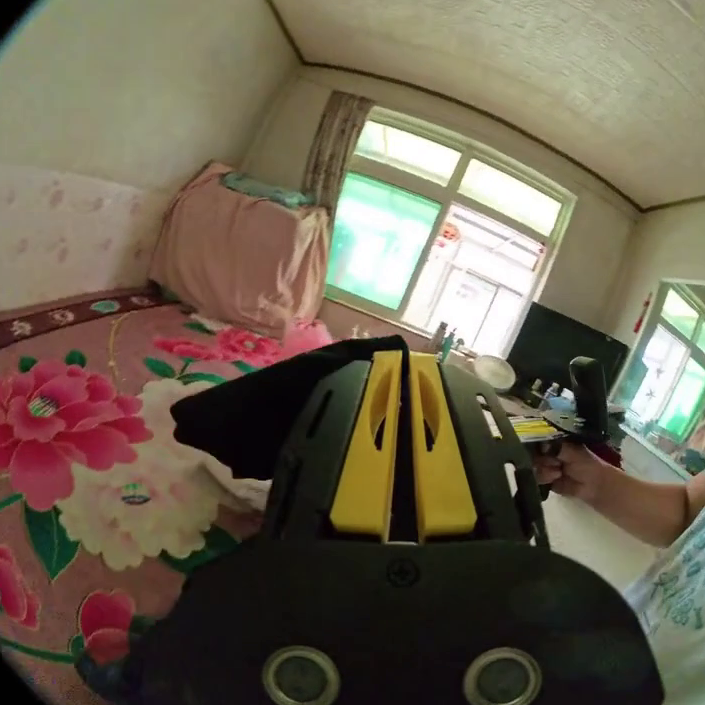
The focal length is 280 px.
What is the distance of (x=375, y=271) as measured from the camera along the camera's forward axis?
237.7cm

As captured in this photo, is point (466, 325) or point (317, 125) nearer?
point (317, 125)

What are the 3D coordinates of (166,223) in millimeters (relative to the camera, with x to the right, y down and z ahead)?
(-1178, -774, 1464)

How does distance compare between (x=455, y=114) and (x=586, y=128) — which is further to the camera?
(x=455, y=114)

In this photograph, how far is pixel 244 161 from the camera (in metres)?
1.964

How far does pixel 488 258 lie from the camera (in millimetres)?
2229

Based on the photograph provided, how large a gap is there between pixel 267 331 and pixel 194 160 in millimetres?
1222

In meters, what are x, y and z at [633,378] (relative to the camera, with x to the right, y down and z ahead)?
(2.347, 0.218, 1.599)

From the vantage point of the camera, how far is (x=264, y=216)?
1573mm

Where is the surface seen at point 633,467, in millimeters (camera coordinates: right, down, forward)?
(1793, 772, 1136)

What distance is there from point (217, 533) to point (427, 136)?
279.6 centimetres

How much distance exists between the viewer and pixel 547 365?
6.418ft

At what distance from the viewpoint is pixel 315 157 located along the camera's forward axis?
1877 mm

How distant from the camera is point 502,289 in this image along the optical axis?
227.6cm

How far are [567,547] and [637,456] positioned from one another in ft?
4.215

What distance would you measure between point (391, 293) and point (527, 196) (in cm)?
154.1

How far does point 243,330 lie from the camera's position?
5.259 feet

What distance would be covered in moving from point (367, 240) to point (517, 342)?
5.085 feet

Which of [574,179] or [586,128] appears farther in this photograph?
[574,179]

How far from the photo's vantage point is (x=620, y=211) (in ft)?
5.493

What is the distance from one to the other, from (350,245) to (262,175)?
3.110 feet
